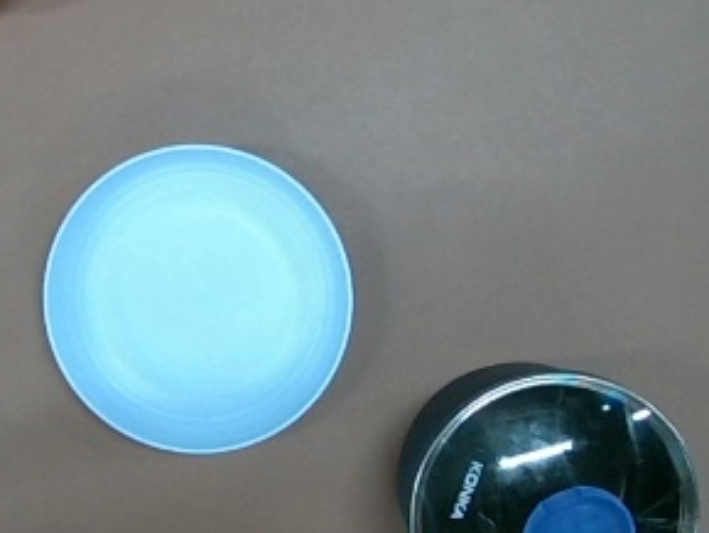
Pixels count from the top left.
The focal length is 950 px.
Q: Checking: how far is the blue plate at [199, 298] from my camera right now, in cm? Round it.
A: 63
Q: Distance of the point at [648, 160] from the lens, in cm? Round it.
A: 65
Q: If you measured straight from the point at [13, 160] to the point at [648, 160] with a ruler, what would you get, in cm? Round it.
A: 42
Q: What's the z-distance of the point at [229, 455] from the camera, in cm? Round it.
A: 64
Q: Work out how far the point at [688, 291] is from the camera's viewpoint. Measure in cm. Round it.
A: 66
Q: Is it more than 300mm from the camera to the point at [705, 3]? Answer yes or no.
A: Yes
